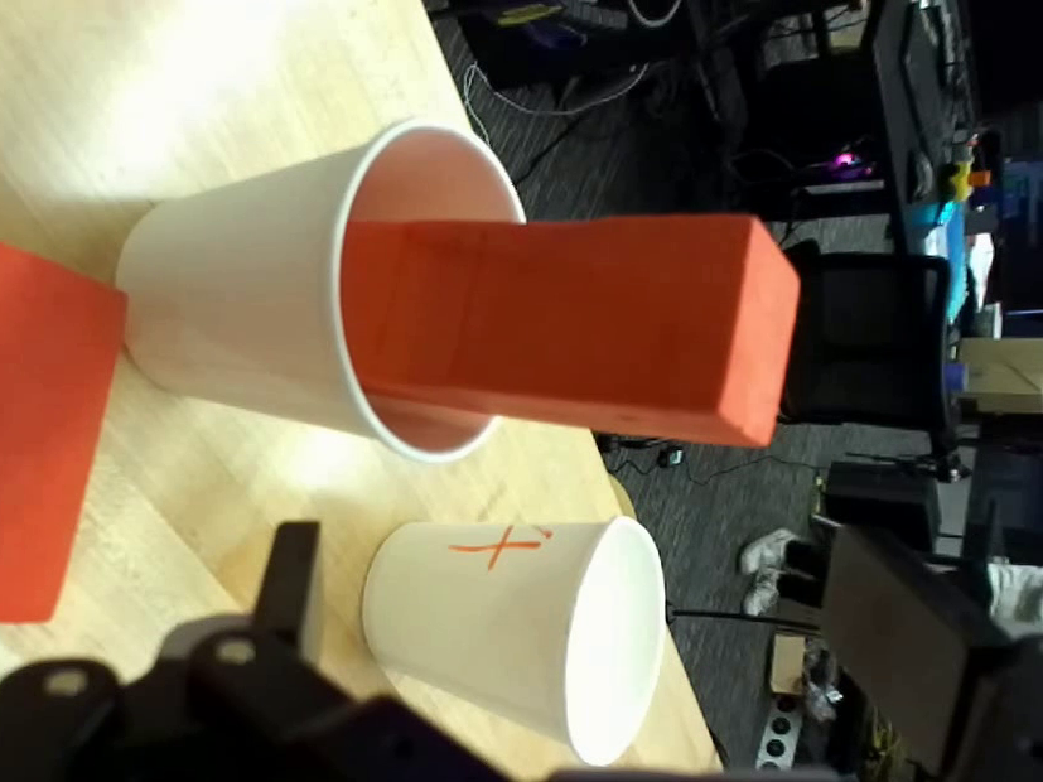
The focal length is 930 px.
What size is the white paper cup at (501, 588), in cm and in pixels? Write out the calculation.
Actual size ≈ 10.9 cm
Opposite edges: (391, 535), (658, 665)
Apparent size = √((658 - 391)² + (665 - 535)²) = 297 px
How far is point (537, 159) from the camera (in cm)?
269.7
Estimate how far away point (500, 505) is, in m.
0.409
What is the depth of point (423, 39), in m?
0.342
